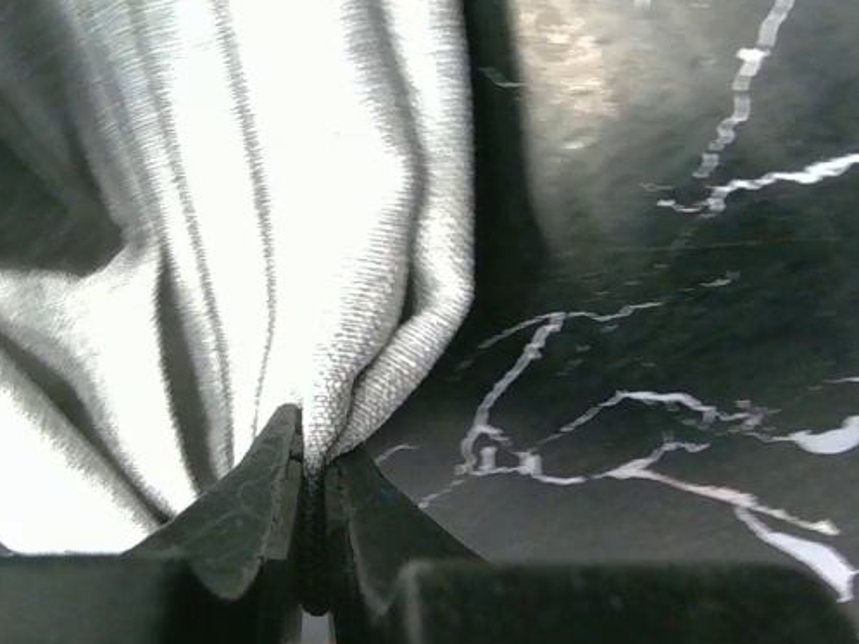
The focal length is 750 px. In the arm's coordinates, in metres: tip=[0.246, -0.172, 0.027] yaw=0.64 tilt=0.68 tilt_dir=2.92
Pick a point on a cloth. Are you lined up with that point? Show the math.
Cloth: at (219, 50)
Where the gripper would land if lowered vertically: (351, 390)
Gap right in the image ≈ -0.026 m
Gap up in the image ≈ 0.069 m
Image right, in the arm's axes = (cos(yaw), sin(yaw)) = (cos(0.64), sin(0.64)) = (0.802, 0.597)
Image up, in the arm's axes = (-sin(yaw), cos(yaw)) = (-0.597, 0.802)
Move = gap right · image right + gap up · image up = -0.026 · (0.802, 0.597) + 0.069 · (-0.597, 0.802) = (-0.062, 0.040) m
Goal = tip + move = (0.246, -0.172) + (-0.062, 0.040) = (0.184, -0.132) m
Distance to move = √((-0.062)² + 0.040²) = 0.074 m
Lined up (within 0.02 m)? 0.074 ≥ 0.02, so no
